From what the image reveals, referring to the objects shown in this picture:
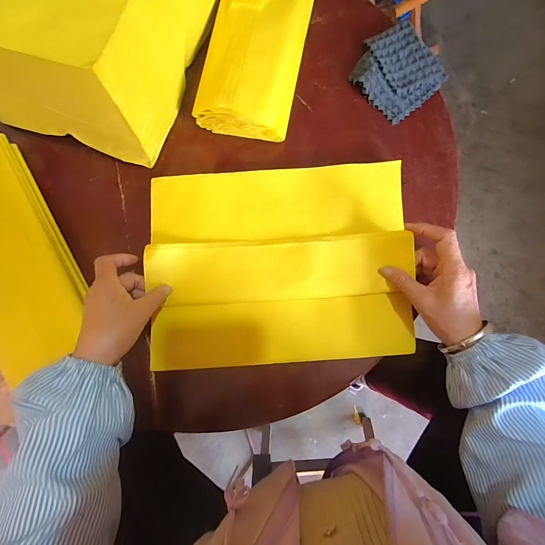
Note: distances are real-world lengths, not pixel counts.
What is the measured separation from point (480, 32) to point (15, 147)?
1.513 m

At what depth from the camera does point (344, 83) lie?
1.414 ft

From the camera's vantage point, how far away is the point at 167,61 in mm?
351

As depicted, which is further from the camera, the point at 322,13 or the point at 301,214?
the point at 322,13

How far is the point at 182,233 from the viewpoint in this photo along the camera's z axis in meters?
0.393

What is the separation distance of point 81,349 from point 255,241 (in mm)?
233

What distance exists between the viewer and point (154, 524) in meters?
0.420

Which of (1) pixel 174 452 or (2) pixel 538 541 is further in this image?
(1) pixel 174 452

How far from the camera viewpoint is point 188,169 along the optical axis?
1.406ft

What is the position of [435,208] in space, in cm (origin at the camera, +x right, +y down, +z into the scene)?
(23.7, -9.4, 40.3)

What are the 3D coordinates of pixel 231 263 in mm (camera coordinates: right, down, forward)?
(-56, -12, 379)

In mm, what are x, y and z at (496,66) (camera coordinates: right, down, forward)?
(829, -764, 1027)

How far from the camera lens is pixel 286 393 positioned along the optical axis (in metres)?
0.373

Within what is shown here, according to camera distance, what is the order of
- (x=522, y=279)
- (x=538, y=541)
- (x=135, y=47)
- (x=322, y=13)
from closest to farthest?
(x=538, y=541), (x=135, y=47), (x=322, y=13), (x=522, y=279)

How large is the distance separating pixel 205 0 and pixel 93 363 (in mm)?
498

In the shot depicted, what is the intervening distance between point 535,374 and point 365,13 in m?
0.568

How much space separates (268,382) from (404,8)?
0.920 metres

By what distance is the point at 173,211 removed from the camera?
1.295ft

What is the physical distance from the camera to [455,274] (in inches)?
12.19

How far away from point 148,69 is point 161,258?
0.218m

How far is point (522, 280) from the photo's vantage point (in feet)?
3.043

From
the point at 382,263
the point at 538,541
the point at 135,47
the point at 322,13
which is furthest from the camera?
the point at 322,13
